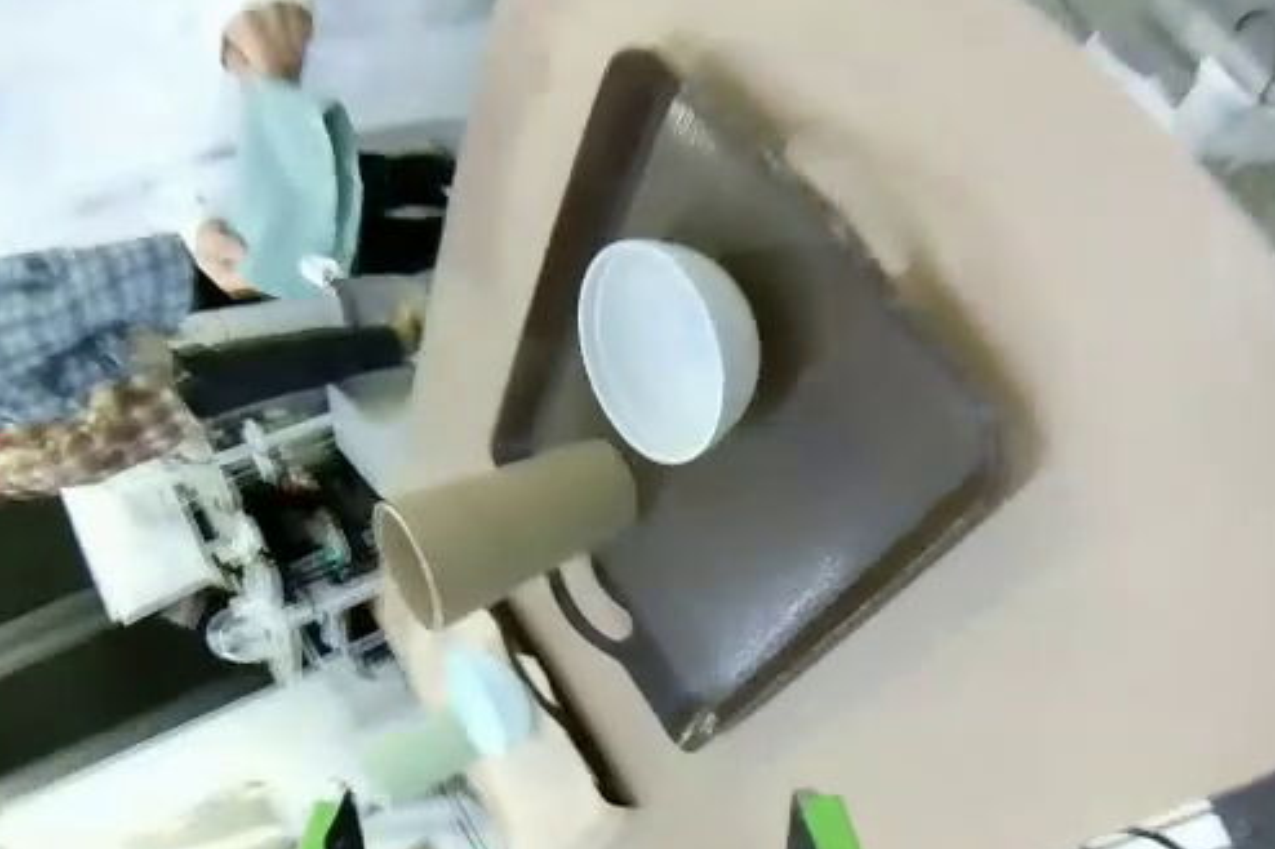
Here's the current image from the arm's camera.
Input: Kindly provide the distance between the dark tray seen at x=858, y=512 and the tan cup seen at x=499, y=527. Measure in cm. Digits only.
Output: 21.3
Input: real length of the tan cup seen at x=499, y=527, in cm? Digits only.
Output: 17.7
Input: Do you know how wide the tan cup seen at x=499, y=527 is, in cm? Digits only.
Output: 7.2
Input: Which object, the dark tray seen at x=858, y=512 or the tan cup seen at x=499, y=527, has more distance to the camera?
Output: tan cup
Input: depth from camera for the white bowl seen at x=664, y=349
Measure in cm. Digits only.
Output: 50.0
